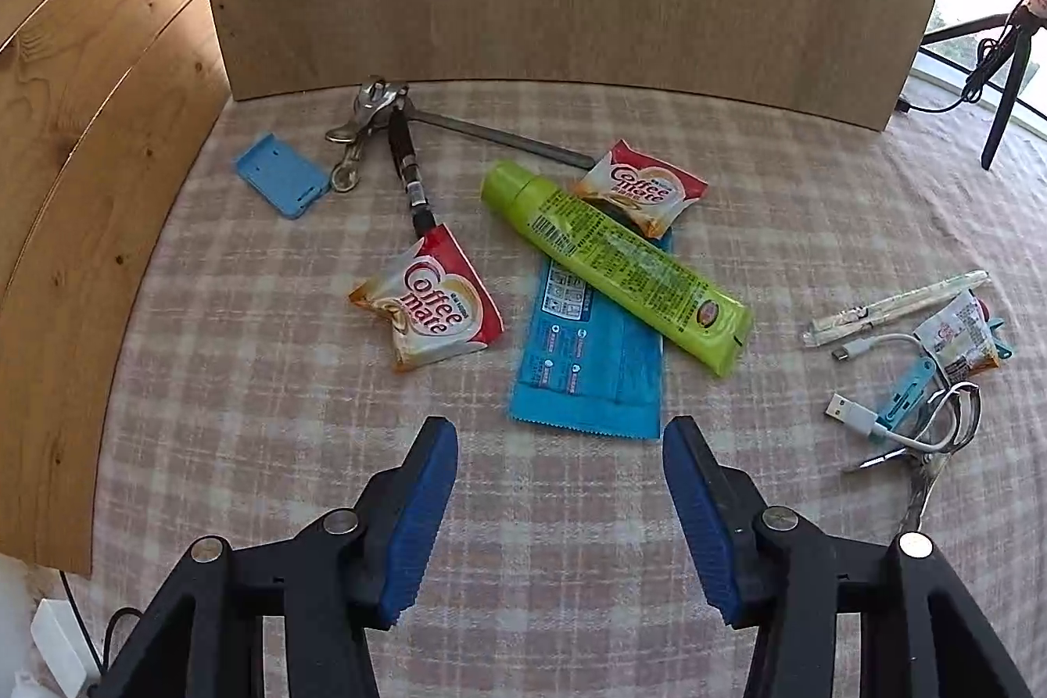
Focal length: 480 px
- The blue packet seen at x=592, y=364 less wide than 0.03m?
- no
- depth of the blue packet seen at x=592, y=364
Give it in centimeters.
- 21.6cm
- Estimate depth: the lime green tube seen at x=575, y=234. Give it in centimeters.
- 23.2cm
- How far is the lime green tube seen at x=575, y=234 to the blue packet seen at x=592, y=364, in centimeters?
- 6.4cm
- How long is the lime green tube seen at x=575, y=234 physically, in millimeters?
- 152mm
